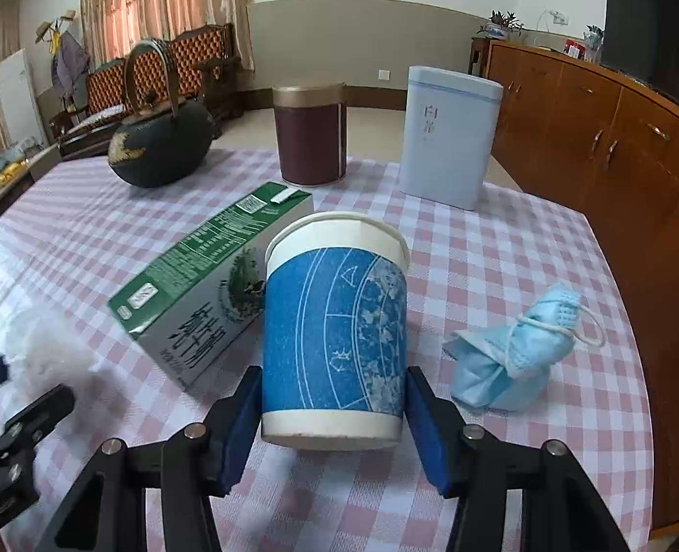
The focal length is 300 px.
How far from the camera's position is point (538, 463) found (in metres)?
0.057

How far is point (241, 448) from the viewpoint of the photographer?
0.251ft

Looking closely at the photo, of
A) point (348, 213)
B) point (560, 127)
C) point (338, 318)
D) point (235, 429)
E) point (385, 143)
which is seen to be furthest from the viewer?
point (385, 143)

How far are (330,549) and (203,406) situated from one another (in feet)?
0.318

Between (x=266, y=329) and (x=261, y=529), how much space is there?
0.093 meters

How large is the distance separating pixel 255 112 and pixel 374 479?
2.609 m

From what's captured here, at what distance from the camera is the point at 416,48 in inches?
69.65

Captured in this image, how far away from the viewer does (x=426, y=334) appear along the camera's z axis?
169 mm

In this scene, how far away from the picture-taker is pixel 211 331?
142 millimetres

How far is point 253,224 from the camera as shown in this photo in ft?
0.514

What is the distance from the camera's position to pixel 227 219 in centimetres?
16.1

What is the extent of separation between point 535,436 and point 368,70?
2523 millimetres

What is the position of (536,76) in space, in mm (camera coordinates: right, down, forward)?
(956, -988, 968)

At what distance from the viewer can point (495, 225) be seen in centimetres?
25.1

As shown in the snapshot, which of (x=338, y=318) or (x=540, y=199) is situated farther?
(x=540, y=199)

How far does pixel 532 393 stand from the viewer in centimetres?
12.0

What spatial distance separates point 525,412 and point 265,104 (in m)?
2.638

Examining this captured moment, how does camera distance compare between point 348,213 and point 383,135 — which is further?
point 383,135

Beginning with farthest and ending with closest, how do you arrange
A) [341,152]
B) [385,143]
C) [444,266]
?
[385,143], [341,152], [444,266]

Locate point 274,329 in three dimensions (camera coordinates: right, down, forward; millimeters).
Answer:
(-24, 19, 106)

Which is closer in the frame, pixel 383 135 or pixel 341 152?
pixel 341 152

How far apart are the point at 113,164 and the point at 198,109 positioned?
0.404 ft

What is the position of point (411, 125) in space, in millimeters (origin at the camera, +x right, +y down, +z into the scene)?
(64, -134, 236)
